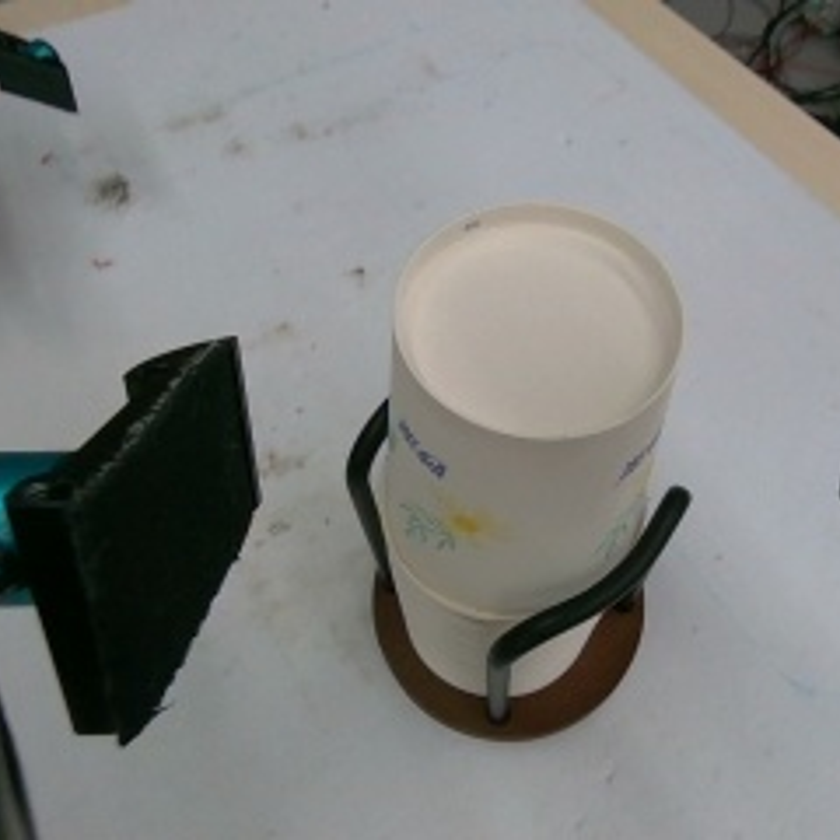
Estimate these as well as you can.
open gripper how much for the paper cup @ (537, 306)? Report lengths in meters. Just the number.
0.05

